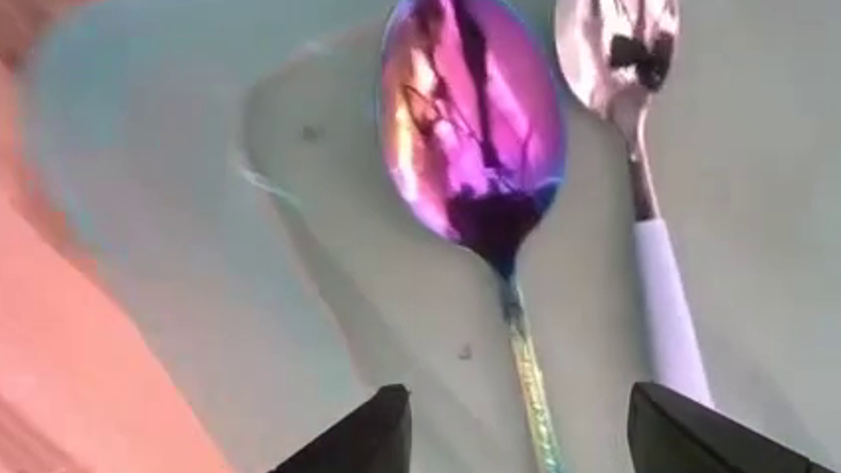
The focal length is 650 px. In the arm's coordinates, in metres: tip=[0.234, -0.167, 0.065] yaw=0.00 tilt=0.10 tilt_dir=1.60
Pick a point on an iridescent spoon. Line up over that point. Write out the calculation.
Iridescent spoon: at (497, 216)
Where the gripper would land: (514, 312)
Error right in the image ≈ -0.005 m
Error up in the image ≈ 0.028 m
Image right, in the arm's axes = (cos(yaw), sin(yaw)) = (cos(0.00), sin(0.00)) = (1.000, 0.000)
Image up, in the arm's axes = (-sin(yaw), cos(yaw)) = (0.000, 1.000)
Move = error right × image right + error up × image up = -0.005 × (1.000, 0.000) + 0.028 × (0.000, 1.000) = (-0.005, 0.028) m
Goal = tip + move = (0.234, -0.167) + (-0.005, 0.028) = (0.229, -0.139) m
Length of the move = √((-0.005)² + 0.028²) = 0.028 m
Lined up to begin with (within 0.02 m)? 0.028 ≥ 0.02, so no
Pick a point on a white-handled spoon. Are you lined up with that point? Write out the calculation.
White-handled spoon: at (640, 147)
Where the gripper would land: (514, 312)
Error right in the image ≈ 0.031 m
Error up in the image ≈ 0.045 m
Image right, in the arm's axes = (cos(yaw), sin(yaw)) = (cos(0.00), sin(0.00)) = (1.000, 0.000)
Image up, in the arm's axes = (-sin(yaw), cos(yaw)) = (0.000, 1.000)
Move = error right × image right + error up × image up = 0.031 × (1.000, 0.000) + 0.045 × (0.000, 1.000) = (0.031, 0.045) m
Goal = tip + move = (0.234, -0.167) + (0.031, 0.045) = (0.265, -0.122) m
Length of the move = √(0.031² + 0.045²) = 0.055 m
Lined up (within 0.02 m)? 0.055 ≥ 0.02, so no
